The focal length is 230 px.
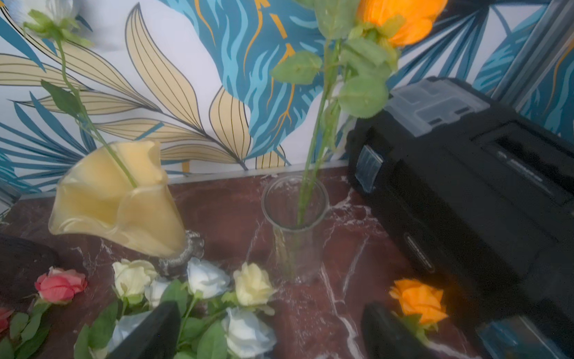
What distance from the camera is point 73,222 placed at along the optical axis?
0.24 m

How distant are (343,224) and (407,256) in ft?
0.38

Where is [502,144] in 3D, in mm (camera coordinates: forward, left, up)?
(336, -286, 44)

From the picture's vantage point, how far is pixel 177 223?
14.01 inches

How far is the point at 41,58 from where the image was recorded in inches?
14.41

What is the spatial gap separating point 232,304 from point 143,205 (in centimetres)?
20.0

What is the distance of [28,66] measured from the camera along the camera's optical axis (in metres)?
0.37

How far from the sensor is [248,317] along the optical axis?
0.33 metres

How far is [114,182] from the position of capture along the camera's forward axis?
32.8 centimetres

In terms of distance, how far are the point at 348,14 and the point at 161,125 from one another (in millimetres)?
439

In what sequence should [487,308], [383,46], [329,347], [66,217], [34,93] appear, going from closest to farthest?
[383,46], [66,217], [487,308], [329,347], [34,93]

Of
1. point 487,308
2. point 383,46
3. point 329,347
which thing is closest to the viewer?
point 383,46

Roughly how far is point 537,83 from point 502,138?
201 mm

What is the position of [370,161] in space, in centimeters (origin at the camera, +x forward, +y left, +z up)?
(39.8, -13.6, 2.8)

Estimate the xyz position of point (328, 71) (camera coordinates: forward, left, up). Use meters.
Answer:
(0.222, -0.038, 0.095)

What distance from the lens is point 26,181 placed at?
0.57 metres

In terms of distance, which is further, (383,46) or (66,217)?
(66,217)

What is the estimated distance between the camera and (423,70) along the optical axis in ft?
1.48

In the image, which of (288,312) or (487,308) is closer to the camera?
(487,308)

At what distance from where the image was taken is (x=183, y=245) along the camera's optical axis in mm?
407

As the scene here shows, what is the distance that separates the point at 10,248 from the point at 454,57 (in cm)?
85.3

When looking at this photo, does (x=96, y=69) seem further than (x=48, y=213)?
No

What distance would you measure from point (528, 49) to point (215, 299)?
2.140ft
